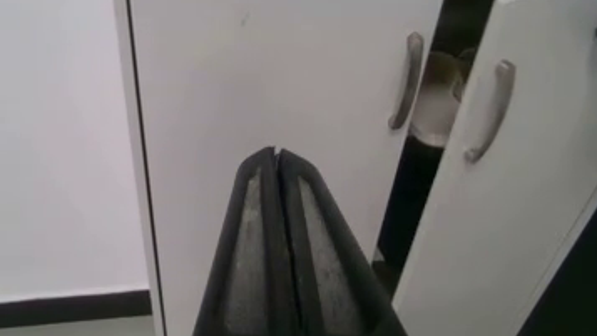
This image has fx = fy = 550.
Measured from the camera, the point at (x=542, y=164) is 57.3 cm away.
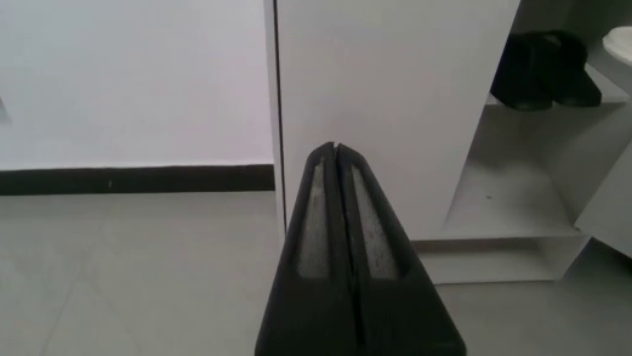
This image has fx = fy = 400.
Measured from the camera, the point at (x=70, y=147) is 78.8 cm away.
